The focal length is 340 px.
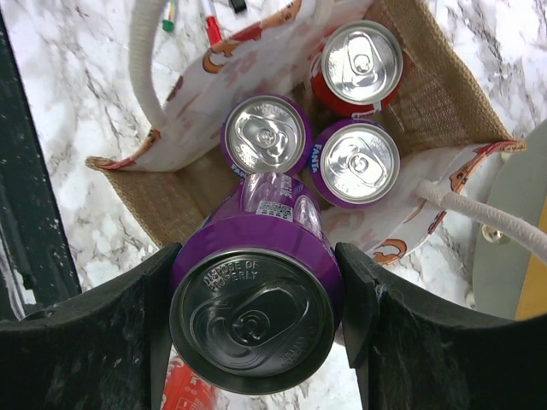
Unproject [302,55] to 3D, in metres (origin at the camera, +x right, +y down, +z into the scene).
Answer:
(0.020, -0.114, 0.252)

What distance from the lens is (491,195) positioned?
31.6 cm

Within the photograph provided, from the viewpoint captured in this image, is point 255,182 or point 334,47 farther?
point 334,47

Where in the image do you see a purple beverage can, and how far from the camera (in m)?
(255, 289), 0.107 m

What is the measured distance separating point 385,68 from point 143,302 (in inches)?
8.02

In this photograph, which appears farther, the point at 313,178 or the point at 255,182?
the point at 313,178

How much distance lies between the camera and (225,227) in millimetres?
112

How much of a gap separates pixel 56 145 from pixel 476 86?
1.208 feet

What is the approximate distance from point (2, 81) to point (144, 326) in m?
0.373

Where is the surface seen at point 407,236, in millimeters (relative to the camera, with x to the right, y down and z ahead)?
(87, 20, 221)

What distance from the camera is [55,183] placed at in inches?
13.53

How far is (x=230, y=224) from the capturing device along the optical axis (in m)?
0.113

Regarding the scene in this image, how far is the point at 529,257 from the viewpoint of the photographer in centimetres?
25.7

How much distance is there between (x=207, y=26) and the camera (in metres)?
0.325

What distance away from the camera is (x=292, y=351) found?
0.367 feet

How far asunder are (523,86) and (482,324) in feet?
1.223

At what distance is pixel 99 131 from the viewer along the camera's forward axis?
33.8cm

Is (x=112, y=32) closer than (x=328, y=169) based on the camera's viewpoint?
No
